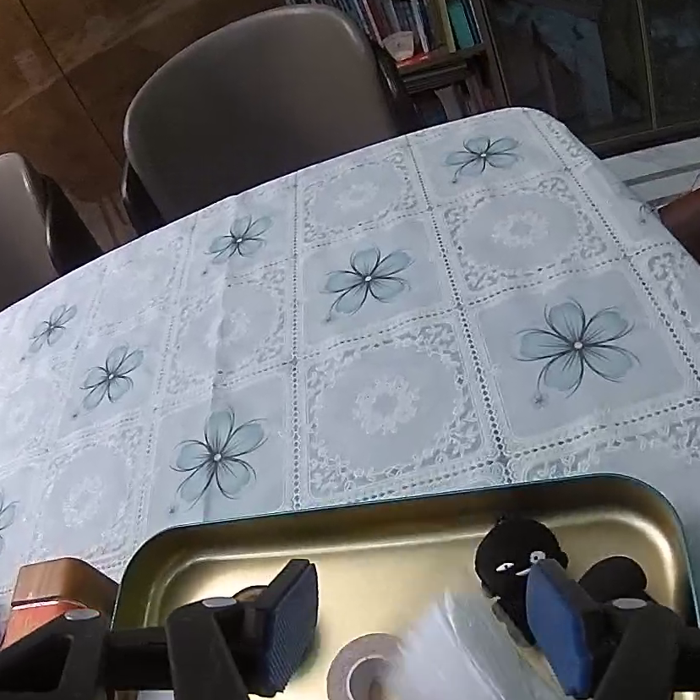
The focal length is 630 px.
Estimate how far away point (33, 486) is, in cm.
47.7
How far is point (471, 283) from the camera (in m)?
0.457
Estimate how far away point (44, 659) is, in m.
0.076
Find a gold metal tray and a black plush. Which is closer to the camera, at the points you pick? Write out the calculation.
Gold metal tray: at (385, 560), depth ≈ 34.1 cm
Black plush: at (516, 541), depth ≈ 29.1 cm
Depths: 29.1 < 34.1
Closer to the camera: black plush
